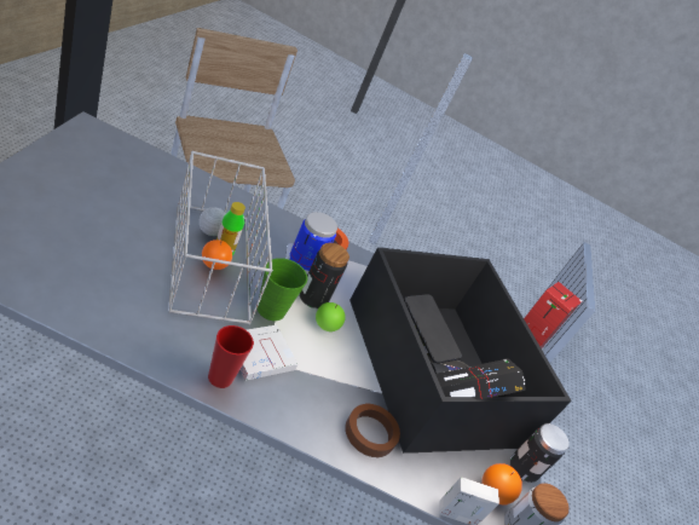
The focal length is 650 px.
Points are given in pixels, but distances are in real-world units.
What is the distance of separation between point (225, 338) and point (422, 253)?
0.503 metres

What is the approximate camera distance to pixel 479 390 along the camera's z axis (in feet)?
3.860

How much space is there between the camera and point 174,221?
1493mm

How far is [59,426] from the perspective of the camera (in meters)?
2.018

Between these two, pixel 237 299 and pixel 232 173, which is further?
pixel 232 173

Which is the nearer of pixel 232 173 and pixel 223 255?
pixel 223 255

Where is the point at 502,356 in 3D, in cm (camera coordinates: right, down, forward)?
(34.1, 20.9, 145.3)

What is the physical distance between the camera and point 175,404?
223.0 centimetres

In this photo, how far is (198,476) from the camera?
207.0 centimetres

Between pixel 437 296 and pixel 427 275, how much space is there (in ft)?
0.303

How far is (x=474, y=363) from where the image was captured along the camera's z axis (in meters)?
1.507

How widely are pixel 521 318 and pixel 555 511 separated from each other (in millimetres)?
416

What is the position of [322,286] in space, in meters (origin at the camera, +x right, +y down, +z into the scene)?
(-0.059, 0.051, 1.397)

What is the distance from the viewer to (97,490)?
1.917 m

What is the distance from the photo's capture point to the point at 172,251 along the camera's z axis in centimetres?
142.0

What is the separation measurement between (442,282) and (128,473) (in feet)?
3.855

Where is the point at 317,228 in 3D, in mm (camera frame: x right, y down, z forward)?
(-71, -76, 1433)

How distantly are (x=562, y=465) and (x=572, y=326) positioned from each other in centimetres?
57.5

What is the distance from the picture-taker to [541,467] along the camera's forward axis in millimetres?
1271

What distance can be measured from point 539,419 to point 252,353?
583 millimetres
